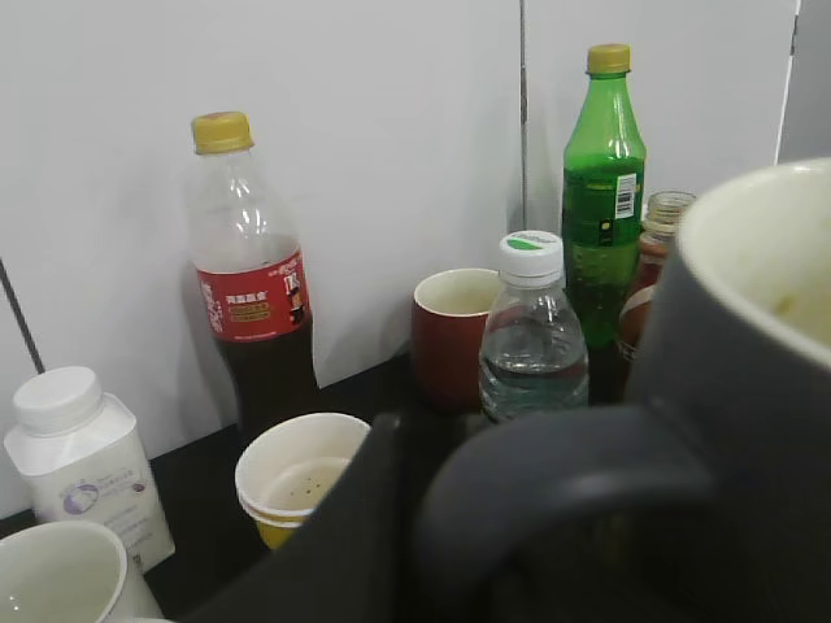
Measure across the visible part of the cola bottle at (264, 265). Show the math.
True size ≈ 5.7 cm
Edge pixels: (200, 284), (300, 255)
Size in the image = √((300 − 200)² + (284 − 255)²) = 104 px
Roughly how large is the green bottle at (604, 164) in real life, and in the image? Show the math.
True size ≈ 22.9 cm
Edge pixels: (589, 345), (614, 45)
Size in the image = √((614 − 589)² + (345 − 45)²) = 301 px
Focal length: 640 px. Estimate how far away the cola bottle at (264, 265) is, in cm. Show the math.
Depth = focal length × true size / size in the image = 640 × 5.7 / 104 = 35.1 cm
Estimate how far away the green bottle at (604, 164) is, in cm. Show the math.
Depth = focal length × true size / size in the image = 640 × 22.9 / 301 = 48.7 cm
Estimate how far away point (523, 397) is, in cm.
32.1
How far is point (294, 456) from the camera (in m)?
0.340
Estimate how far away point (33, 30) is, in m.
0.340
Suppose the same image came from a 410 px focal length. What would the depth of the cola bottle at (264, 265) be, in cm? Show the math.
Depth = focal length × true size / size in the image = 410 × 5.7 / 104 = 22.5 cm
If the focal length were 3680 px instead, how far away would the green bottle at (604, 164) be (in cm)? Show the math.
Depth = focal length × true size / size in the image = 3680 × 22.9 / 301 = 280.0 cm
